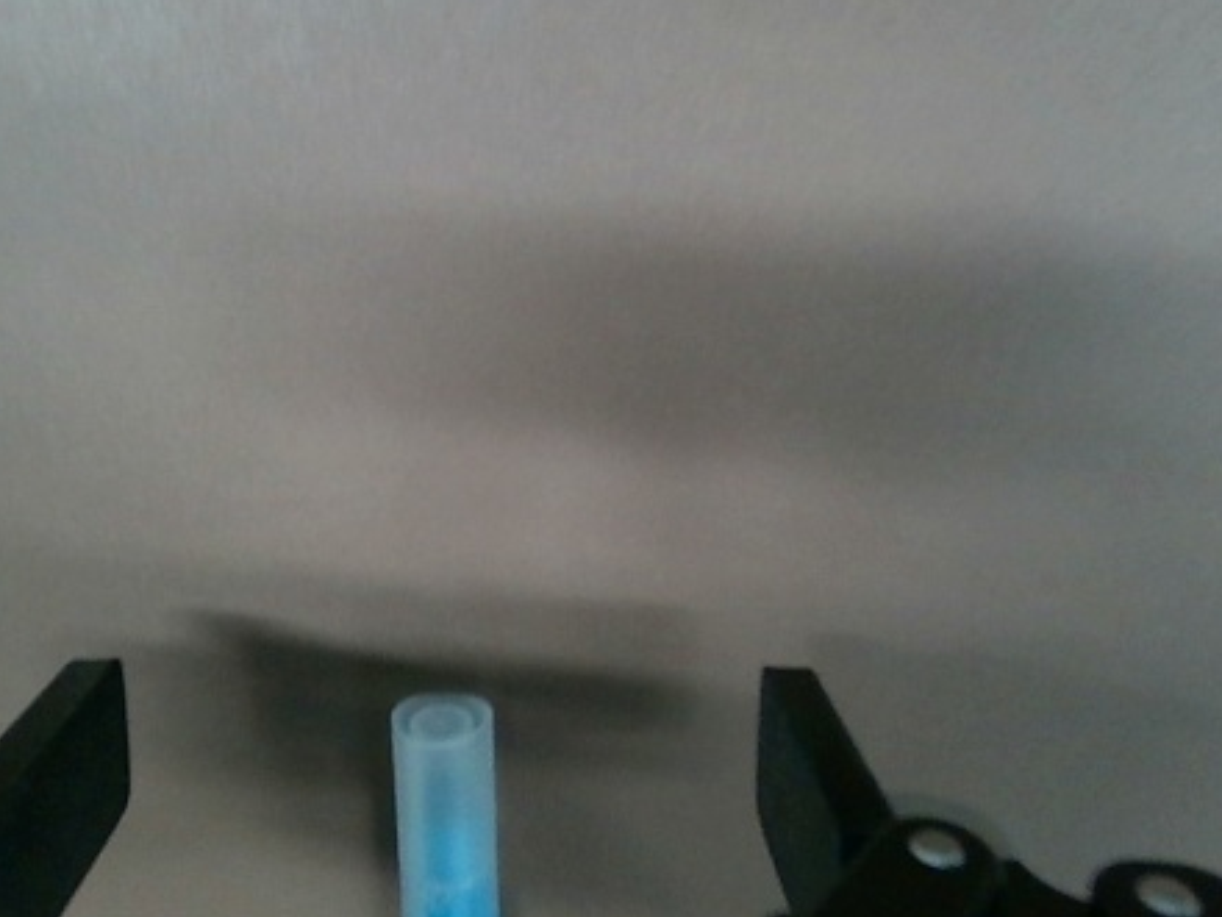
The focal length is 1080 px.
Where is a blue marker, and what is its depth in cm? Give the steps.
Position in the image: (442, 734)
Opposite edges: (399, 831), (496, 828)
Size in pixels = √((496 - 399)² + (831 - 828)²) = 97 px
True size ≈ 1.5 cm
Depth = focal length · true size / size in pixels = 1080 · 1.5 / 97 = 16.7 cm
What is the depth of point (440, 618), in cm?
16.6
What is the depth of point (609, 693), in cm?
16.6
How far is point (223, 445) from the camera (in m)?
0.164
